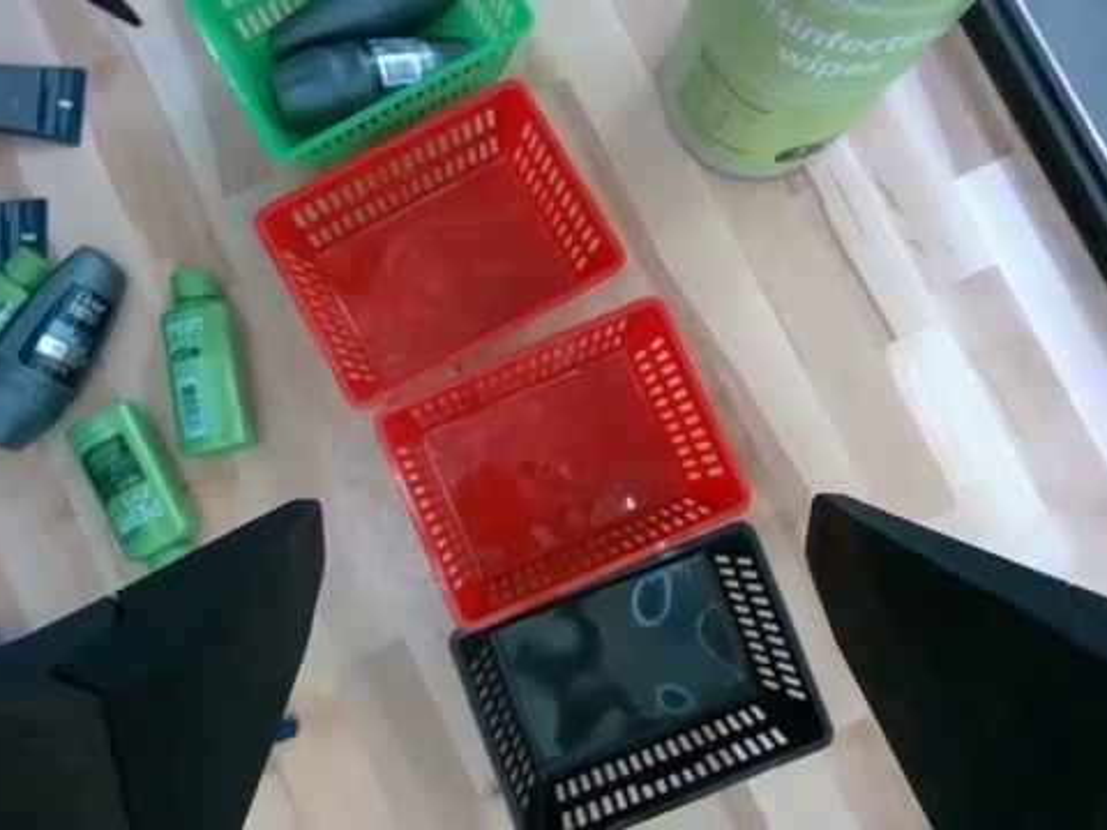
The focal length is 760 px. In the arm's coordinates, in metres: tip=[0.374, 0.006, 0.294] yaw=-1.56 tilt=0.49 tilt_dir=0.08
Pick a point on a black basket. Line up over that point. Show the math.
Black basket: at (644, 669)
Spot straight below the gripper: (552, 517)
Gap right in the image ~ 0.049 m
Gap up in the image ~ -0.081 m
Image right, in the arm's axes = (cos(yaw), sin(yaw)) = (cos(-1.56), sin(-1.56)) = (0.011, -1.000)
Image up, in the arm's axes = (-sin(yaw), cos(yaw)) = (1.000, 0.011)
Move = gap right * image right + gap up * image up = 0.049 * (0.011, -1.000) + (-0.081) * (1.000, 0.011) = (-0.080, -0.050) m
New position = tip + move = (0.374, 0.006) + (-0.080, -0.050) = (0.294, -0.044) m
Distance to move = sqrt((-0.080)**2 + (-0.050)**2) = 0.094 m
Lined up before moving (within 0.02 m)? 0.094 >= 0.02, so no
